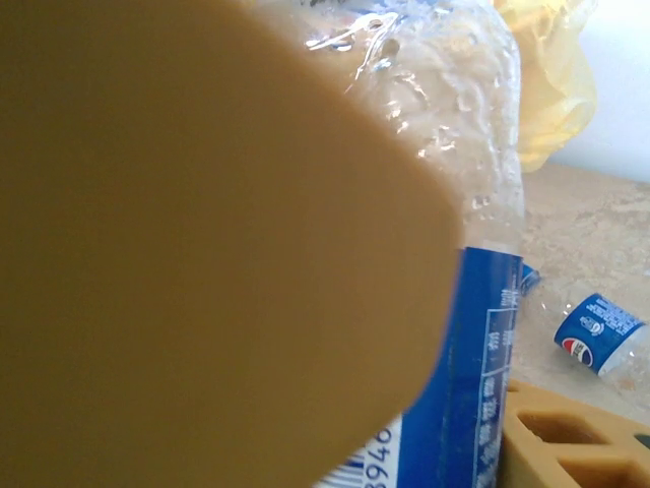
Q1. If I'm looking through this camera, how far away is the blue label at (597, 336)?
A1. 32.3 cm

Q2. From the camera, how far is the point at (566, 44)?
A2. 17.8 cm

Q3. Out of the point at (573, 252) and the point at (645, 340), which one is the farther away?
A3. the point at (573, 252)

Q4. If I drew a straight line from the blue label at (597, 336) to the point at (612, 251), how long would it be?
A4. 17.0 cm

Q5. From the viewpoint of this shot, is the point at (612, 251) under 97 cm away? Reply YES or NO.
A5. YES

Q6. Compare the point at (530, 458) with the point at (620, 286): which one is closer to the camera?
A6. the point at (530, 458)

